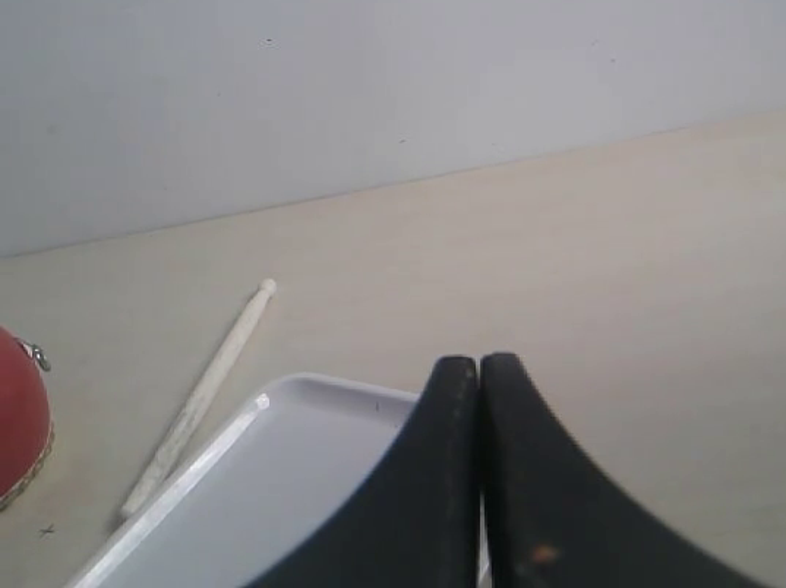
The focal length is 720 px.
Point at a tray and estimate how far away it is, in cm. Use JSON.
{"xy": [300, 445], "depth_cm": 41.3}
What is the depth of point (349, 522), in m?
0.072
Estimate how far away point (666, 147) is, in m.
0.651
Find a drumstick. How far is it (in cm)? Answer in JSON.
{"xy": [193, 411], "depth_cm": 46.4}
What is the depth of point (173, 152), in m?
0.689
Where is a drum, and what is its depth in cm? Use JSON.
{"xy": [24, 404], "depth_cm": 43.0}
